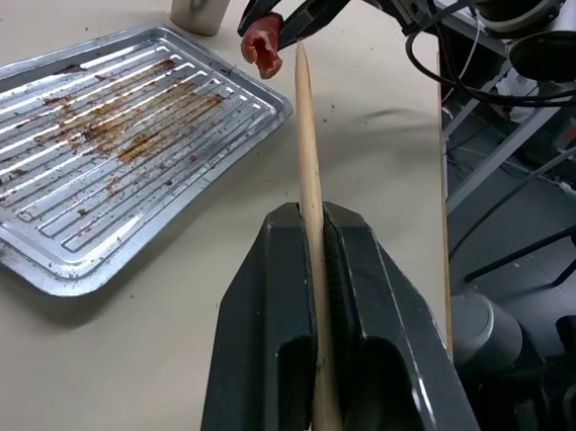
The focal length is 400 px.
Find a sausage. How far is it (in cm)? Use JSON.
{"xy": [262, 47], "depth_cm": 17.7}
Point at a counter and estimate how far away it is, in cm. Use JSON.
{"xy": [158, 321], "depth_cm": 17.5}
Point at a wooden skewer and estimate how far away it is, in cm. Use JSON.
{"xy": [308, 138], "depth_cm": 10.9}
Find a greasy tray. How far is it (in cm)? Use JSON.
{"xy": [108, 138], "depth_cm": 23.5}
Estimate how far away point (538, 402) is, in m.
0.304
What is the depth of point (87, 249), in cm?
18.0
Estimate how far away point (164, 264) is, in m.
0.195
